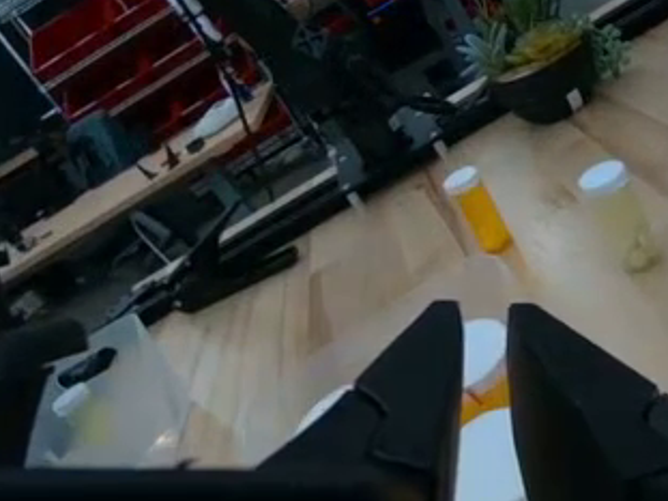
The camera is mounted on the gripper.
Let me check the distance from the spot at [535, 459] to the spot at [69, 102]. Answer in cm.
405.7 cm

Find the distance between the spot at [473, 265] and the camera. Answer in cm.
49.6 cm

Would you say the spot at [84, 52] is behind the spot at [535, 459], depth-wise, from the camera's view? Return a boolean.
true

